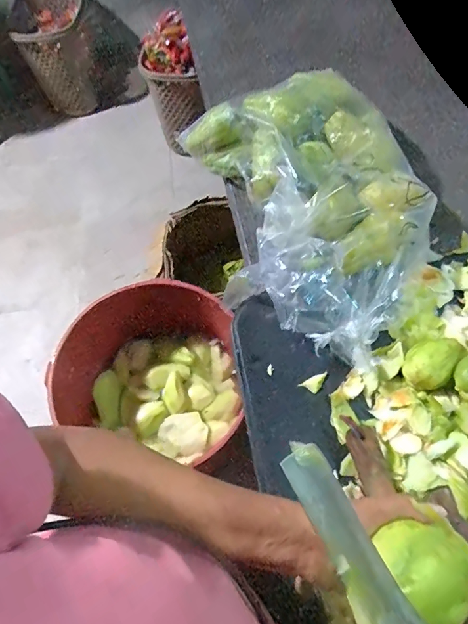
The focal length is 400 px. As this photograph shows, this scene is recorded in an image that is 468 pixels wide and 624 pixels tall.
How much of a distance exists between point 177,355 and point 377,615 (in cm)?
88.0

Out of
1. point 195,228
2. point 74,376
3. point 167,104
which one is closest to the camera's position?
point 74,376

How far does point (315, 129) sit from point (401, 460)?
60.4cm

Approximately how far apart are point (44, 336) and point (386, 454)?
1317 millimetres

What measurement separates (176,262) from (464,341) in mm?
1075

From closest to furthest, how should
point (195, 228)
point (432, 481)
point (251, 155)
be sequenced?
point (432, 481) → point (251, 155) → point (195, 228)

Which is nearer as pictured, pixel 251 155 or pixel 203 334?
pixel 251 155

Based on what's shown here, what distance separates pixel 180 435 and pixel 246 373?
42.9cm

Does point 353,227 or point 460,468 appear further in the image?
point 353,227

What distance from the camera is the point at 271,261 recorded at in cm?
62.4

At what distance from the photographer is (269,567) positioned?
326 millimetres

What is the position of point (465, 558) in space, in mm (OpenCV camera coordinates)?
(187, 200, 324)

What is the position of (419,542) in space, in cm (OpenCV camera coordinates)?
(14.7, 18.3, 31.8)

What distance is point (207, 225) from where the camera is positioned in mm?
1450

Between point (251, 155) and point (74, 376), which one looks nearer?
point (251, 155)

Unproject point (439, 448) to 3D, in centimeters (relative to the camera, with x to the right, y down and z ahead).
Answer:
(28.7, 19.1, 56.0)

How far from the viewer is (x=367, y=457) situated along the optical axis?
0.570m

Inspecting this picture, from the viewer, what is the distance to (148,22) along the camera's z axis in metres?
1.998

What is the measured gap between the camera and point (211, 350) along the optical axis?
111.9 centimetres

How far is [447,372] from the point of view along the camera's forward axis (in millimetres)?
577

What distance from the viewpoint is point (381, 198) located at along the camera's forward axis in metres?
0.707

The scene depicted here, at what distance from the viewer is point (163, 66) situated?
172.0 cm

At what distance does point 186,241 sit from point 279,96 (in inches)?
29.01
